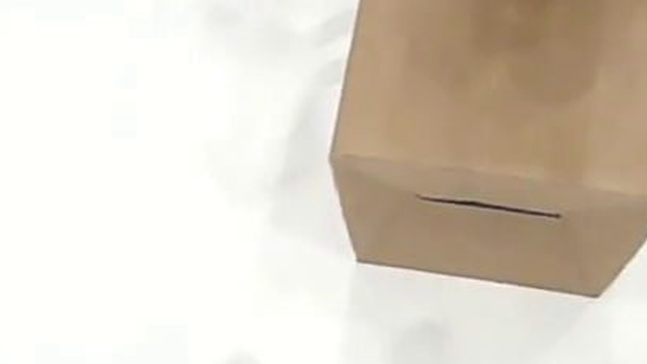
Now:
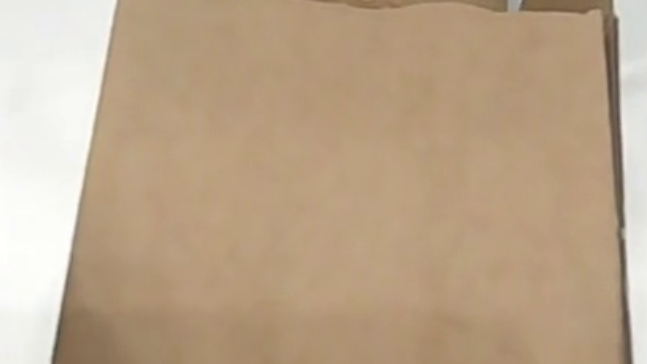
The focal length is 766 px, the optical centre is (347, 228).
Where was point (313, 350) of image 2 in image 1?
[494, 113]
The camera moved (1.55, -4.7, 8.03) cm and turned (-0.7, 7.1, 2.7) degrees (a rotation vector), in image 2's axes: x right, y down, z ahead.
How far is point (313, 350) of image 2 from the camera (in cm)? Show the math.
Same point in image 1: (494, 113)
Lens distortion: small
Corrected for the turn = (494, 113) rotated by (0.7, -7.1, -2.7) degrees = (392, 101)
Parallax in y = 101 − 350 = -249 px
Pixels from centre = 101 − 228 = -127 px
Depth = (focal length × move down − pixels from centre × move ahead) ÷ parallax = (766 × (-4.7) − (-127) × 8.03) ÷ (-249) = (-3600.2 − (-1019.81)) ÷ (-249) = -2580.39 ÷ (-249) = 10.4 cm
